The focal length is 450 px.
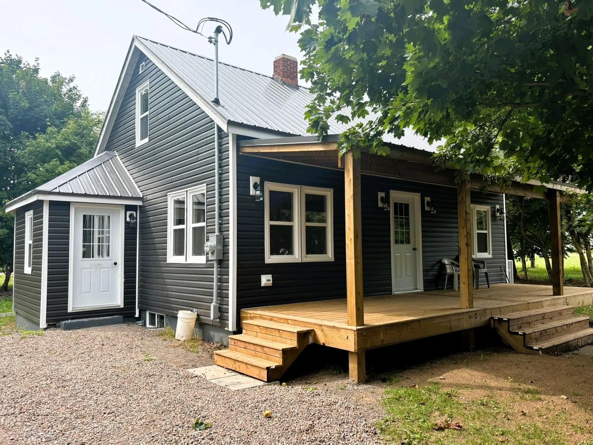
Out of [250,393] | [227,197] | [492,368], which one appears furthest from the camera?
[227,197]

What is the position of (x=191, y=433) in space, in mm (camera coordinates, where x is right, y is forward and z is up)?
(-860, 3693, -1728)

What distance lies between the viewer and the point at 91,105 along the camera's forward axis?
29.7 m

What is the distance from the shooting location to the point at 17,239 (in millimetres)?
11023

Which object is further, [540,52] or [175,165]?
[175,165]

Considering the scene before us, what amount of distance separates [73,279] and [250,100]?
4868mm

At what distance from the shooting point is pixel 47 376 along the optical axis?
5555 millimetres

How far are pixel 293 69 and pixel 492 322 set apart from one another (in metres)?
7.76

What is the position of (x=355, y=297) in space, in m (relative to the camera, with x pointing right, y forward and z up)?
(0.67, 5.12, -0.85)

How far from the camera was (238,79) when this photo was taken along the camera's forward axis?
9836 mm

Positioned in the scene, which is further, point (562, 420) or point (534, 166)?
point (534, 166)

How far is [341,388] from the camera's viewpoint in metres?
4.95

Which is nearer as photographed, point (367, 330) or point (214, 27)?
point (367, 330)

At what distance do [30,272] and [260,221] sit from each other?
5562 millimetres

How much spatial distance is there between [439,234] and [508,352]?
13.3 feet

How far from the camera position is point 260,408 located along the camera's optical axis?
427cm

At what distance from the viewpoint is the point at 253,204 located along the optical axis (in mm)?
7109

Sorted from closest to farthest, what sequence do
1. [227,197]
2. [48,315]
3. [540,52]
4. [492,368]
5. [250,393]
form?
1. [540,52]
2. [250,393]
3. [492,368]
4. [227,197]
5. [48,315]

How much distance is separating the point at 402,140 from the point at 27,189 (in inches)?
550

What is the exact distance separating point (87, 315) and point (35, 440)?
565 centimetres

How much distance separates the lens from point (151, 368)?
19.0ft

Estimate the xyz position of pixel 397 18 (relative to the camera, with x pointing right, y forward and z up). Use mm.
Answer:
(784, 3496, 1585)

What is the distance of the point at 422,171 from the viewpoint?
21.1 feet
